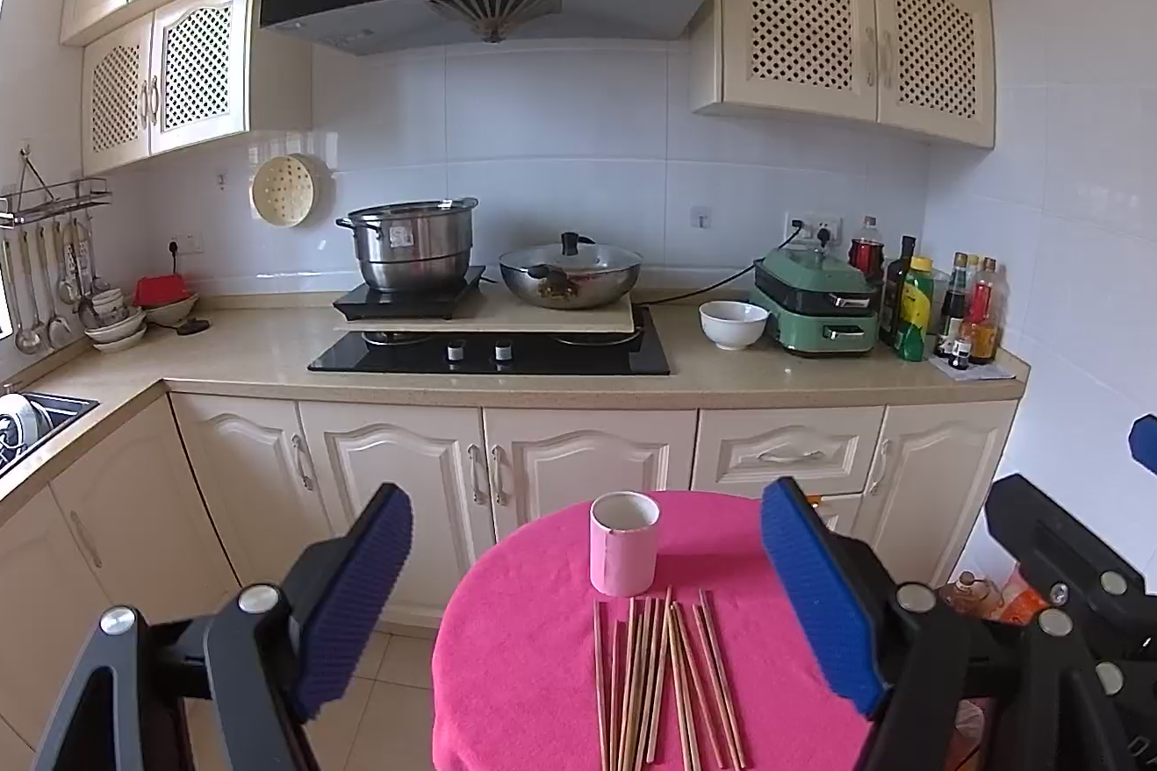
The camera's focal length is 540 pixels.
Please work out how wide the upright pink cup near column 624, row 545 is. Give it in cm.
7.9 cm
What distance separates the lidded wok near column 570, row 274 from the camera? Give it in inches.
Estimated at 42.2 in.
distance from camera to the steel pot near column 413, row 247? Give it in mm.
Estimated at 1104 mm.
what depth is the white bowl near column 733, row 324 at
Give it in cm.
Its depth is about 111.8 cm.
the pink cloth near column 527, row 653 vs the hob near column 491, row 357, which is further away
The hob.
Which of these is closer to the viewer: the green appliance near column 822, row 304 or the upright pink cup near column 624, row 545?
The upright pink cup, by the look of it.
